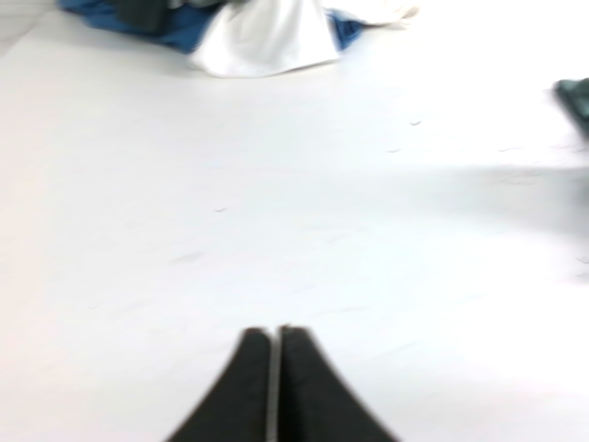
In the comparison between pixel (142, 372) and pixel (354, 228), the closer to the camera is pixel (142, 372).
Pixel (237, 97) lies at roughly 50.8 centimetres from the camera.
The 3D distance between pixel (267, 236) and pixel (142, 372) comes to 12.0 centimetres.
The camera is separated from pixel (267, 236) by 35.3 centimetres.
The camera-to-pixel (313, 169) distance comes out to 41.2 centimetres.
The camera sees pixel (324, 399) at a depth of 8.5 centimetres.
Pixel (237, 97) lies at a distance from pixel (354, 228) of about 21.1 centimetres.
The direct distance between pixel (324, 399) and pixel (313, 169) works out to 33.4 centimetres.
